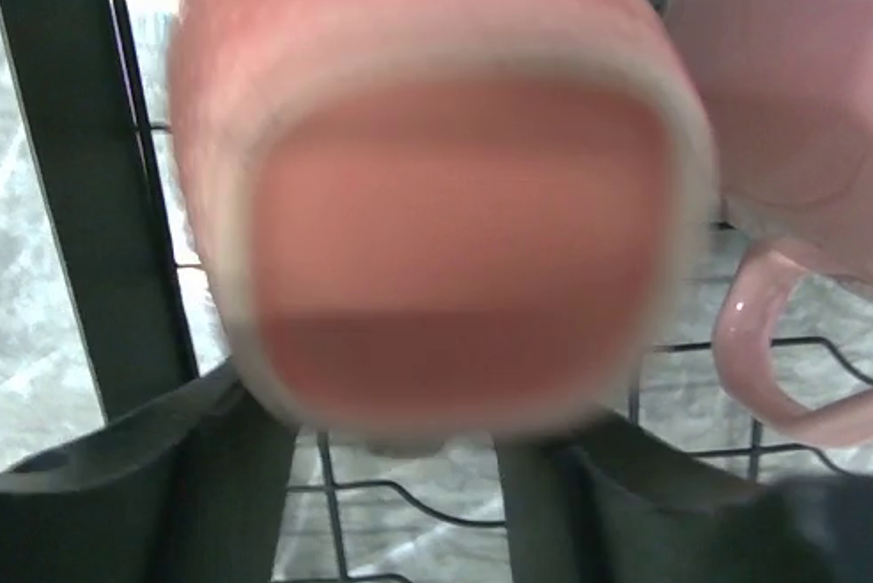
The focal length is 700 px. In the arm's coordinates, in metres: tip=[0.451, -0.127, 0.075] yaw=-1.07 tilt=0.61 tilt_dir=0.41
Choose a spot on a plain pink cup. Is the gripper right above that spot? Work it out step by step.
Plain pink cup: at (829, 20)
Where the gripper would land: (393, 264)
Error right in the picture ≈ 0.062 m
Error up in the picture ≈ 0.064 m
Picture right, in the arm's axes = (cos(yaw), sin(yaw)) = (cos(-1.07), sin(-1.07)) = (0.480, -0.877)
Picture up, in the arm's axes = (-sin(yaw), cos(yaw)) = (0.877, 0.480)
Move = error right * picture right + error up * picture up = 0.062 * (0.480, -0.877) + 0.064 * (0.877, 0.480) = (0.086, -0.024) m
New position = tip + move = (0.451, -0.127) + (0.086, -0.024) = (0.537, -0.151) m
Length of the move = sqrt(0.086^2 + (-0.024)^2) = 0.089 m
Lined up (within 0.02 m)? 0.089 >= 0.02, so no
